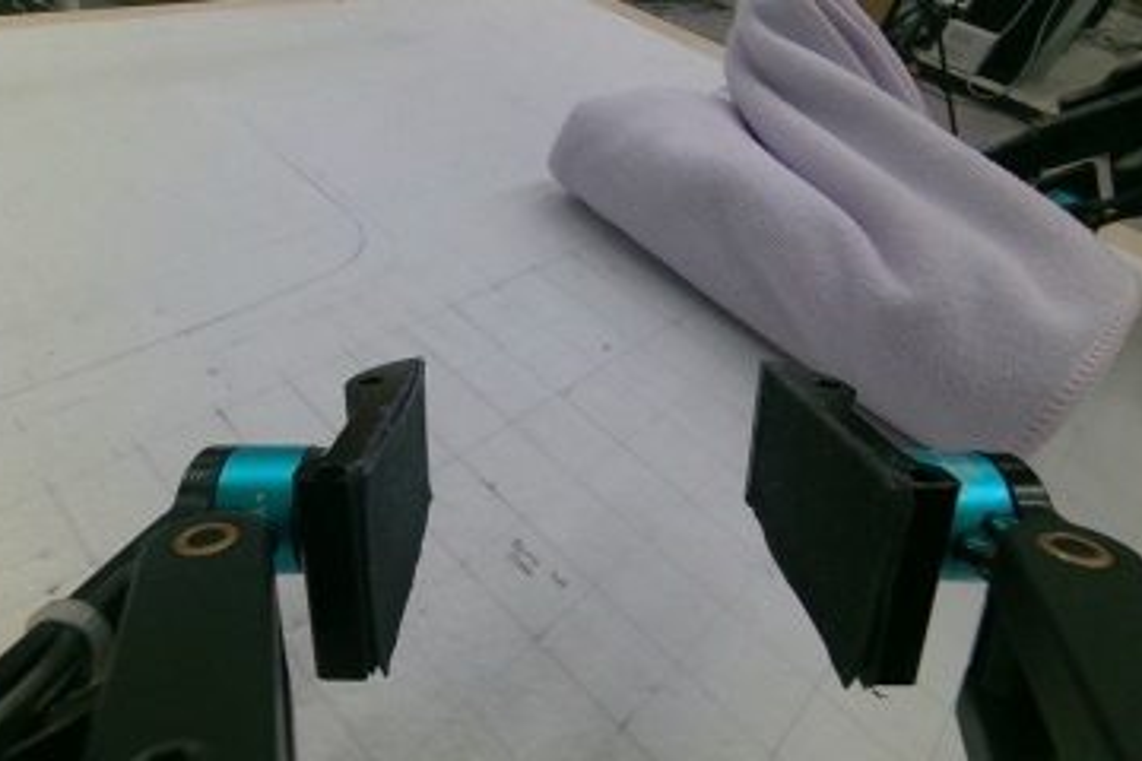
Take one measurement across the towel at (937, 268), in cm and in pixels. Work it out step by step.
Physical size ≈ 16.0 cm
Endpoints: (708, 95), (1090, 384)
Size in the image = √((1090 − 708)² + (384 − 95)²) = 479 px
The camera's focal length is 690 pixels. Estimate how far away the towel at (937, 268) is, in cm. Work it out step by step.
Depth = focal length × physical size ÷ size in the image = 690 × 16.0 ÷ 479 = 23.0 cm
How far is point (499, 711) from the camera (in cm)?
13.4
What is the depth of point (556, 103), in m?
0.36
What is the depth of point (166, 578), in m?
0.06
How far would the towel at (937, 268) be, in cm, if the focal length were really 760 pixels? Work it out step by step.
Depth = focal length × physical size ÷ size in the image = 760 × 16.0 ÷ 479 = 25.4 cm
